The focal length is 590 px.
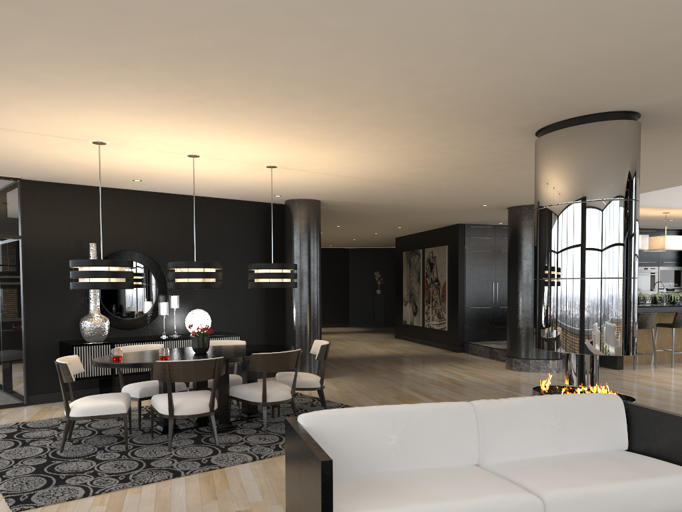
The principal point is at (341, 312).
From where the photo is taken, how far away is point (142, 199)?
795cm

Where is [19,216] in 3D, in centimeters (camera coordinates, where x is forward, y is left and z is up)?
(704, 385, 115)

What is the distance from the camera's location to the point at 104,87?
3821mm

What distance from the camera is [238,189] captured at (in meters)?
7.86

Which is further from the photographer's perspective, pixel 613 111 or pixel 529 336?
pixel 529 336

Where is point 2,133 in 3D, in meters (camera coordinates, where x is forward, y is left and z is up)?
(4.95, 2.85, 1.51)

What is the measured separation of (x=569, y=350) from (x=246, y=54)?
127 inches

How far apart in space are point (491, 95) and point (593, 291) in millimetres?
1684

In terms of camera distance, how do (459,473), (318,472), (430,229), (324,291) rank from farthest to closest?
(324,291) > (430,229) > (459,473) > (318,472)

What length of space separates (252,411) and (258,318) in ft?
9.86

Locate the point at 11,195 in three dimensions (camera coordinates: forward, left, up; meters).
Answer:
(6.99, 3.92, 1.39)

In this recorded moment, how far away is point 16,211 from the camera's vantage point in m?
7.03

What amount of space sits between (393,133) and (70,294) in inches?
187

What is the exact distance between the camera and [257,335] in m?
9.11

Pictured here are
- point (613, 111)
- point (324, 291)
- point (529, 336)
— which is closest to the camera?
point (613, 111)

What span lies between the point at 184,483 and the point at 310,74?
116 inches

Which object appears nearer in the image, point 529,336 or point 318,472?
point 318,472

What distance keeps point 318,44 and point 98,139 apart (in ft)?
9.39

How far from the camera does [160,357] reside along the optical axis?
5345 mm

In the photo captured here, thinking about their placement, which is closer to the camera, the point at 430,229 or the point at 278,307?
the point at 278,307

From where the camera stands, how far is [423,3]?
2713mm

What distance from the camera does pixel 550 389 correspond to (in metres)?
5.19

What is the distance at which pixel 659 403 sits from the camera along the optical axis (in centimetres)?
713
